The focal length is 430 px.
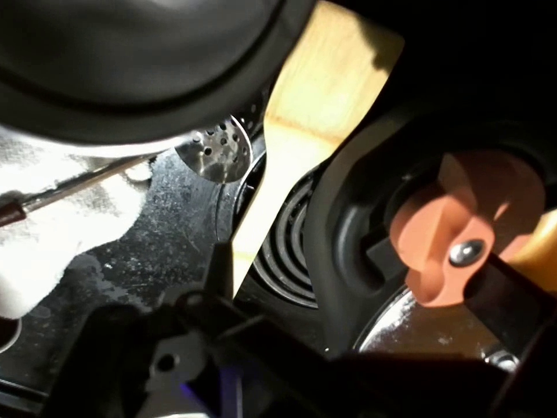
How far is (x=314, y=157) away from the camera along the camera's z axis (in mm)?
279

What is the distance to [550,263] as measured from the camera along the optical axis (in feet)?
1.158

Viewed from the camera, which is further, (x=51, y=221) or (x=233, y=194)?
(x=233, y=194)

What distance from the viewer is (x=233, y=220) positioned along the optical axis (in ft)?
1.073

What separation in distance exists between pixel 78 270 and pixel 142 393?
0.265m

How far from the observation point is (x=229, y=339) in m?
0.091

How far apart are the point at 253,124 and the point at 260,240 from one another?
3.57 inches

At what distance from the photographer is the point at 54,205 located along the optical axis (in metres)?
0.256

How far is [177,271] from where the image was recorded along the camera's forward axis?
35.6cm

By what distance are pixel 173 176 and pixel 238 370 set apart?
0.226 metres

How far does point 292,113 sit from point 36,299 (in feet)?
0.719

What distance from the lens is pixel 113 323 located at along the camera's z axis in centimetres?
10.2

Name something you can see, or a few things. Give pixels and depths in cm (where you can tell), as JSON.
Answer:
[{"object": "orange latch", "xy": [443, 238]}, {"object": "wooden spatula", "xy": [298, 128], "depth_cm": 26.3}]

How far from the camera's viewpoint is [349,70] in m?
0.244

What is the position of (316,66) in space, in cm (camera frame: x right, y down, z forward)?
(2.1, -8.0, 24.0)

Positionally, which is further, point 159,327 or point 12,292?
point 12,292

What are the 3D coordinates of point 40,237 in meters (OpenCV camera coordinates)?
(-0.148, 0.018, 0.260)

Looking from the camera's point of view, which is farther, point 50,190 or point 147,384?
point 50,190
